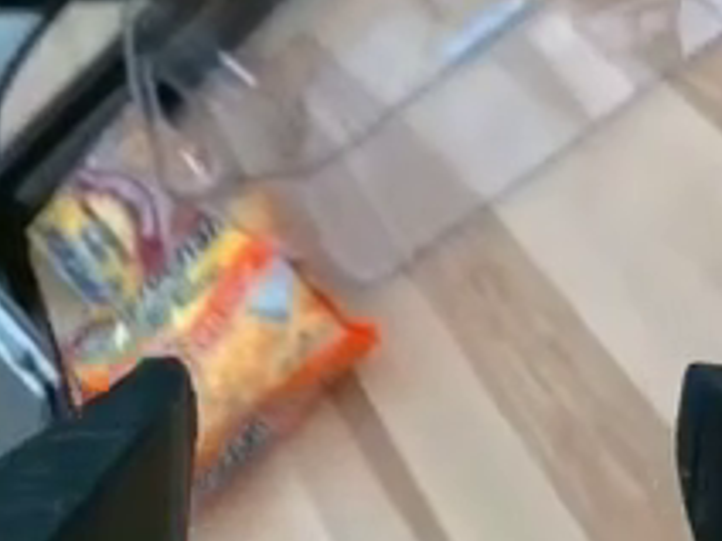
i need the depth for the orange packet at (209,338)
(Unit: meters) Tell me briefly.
That's 0.491 m.
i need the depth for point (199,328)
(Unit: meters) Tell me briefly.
That's 0.497 m.
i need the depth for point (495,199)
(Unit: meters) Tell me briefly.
That's 0.477 m.
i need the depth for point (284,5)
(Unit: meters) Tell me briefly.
That's 0.633 m.
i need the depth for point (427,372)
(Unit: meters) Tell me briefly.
That's 0.458 m.
